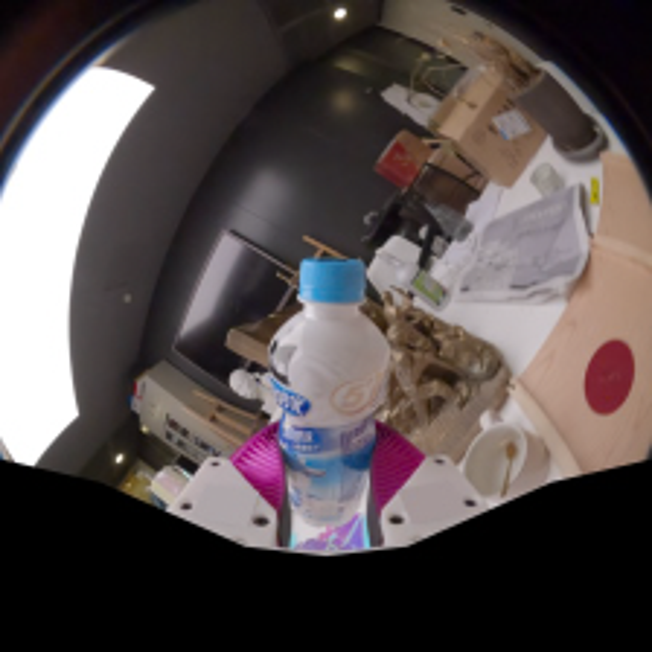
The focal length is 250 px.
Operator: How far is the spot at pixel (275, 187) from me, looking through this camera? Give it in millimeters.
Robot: 2092
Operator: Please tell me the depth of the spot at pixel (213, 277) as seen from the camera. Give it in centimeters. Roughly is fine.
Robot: 229
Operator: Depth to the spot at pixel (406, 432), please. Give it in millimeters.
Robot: 412
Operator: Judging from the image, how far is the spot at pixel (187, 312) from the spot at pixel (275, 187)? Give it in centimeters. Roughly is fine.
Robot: 156
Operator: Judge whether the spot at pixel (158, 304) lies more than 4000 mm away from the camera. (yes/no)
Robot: no
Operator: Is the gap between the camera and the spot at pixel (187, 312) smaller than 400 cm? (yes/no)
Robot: yes
